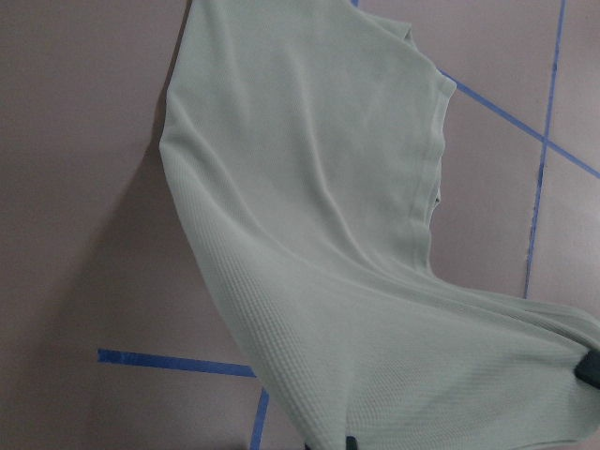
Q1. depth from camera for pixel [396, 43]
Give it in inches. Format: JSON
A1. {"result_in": 20.4}

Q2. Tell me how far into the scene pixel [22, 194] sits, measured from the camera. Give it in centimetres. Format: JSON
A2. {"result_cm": 32.4}

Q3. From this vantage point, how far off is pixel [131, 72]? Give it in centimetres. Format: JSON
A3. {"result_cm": 36.6}

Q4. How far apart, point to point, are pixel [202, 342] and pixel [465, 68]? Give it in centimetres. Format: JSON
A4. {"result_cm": 48.6}

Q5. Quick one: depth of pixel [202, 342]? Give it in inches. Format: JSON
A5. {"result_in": 15.4}

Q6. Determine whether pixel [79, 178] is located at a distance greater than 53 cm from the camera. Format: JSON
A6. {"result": false}

